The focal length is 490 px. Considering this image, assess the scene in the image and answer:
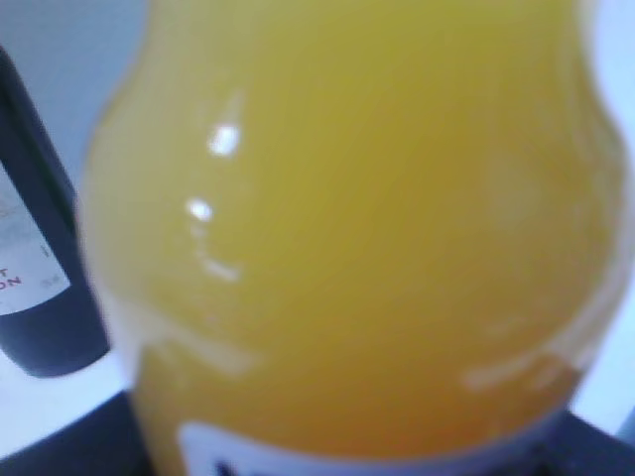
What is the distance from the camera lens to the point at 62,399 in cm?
23.4

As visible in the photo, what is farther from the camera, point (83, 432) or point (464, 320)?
point (464, 320)

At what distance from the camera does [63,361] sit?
240 mm

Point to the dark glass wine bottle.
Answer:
[35,269]

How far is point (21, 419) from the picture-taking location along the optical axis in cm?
23.0

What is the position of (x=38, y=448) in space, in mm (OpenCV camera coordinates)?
(-38, 30, 66)

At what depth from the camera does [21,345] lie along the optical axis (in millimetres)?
231

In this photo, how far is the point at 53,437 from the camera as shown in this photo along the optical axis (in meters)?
0.070

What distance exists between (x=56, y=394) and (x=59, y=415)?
0.013 metres

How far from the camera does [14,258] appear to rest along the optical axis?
0.692ft

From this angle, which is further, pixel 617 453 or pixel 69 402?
pixel 69 402

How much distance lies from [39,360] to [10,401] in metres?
0.025

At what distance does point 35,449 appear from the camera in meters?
0.066

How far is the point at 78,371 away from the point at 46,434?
1.26 inches

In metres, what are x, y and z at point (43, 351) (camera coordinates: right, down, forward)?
(-0.132, 0.061, 0.234)

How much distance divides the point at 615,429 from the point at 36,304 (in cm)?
24.7

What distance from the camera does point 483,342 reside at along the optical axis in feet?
0.787
